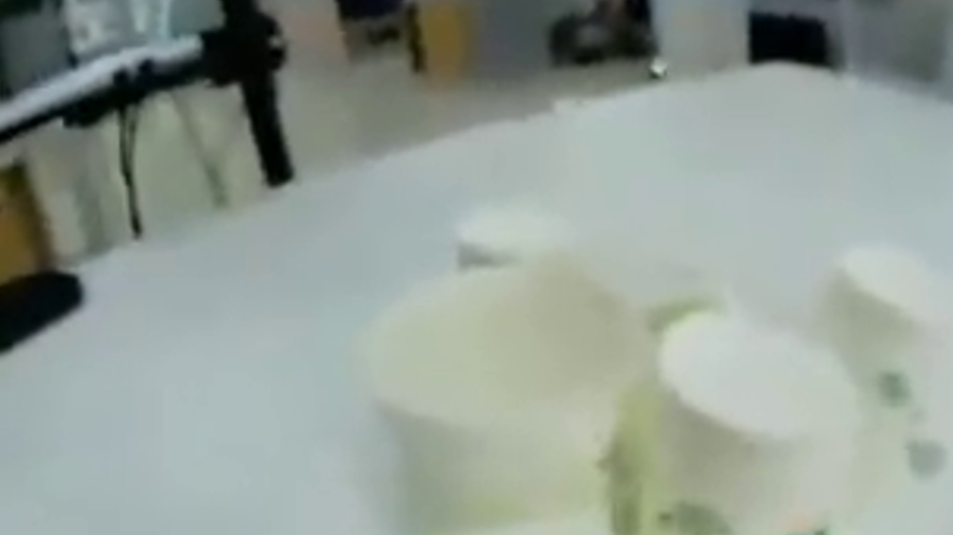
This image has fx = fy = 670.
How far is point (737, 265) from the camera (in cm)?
34.4
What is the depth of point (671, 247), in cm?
37.6
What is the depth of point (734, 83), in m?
0.775
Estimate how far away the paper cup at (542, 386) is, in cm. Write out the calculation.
Physical size ≈ 6.2 cm
Opposite edges: (384, 417), (644, 367)
Apparent size = √((644 − 384)² + (417 − 367)²) = 265 px
Depth = focal length × physical size / apparent size = 670 × 6.2 / 265 = 15.7 cm
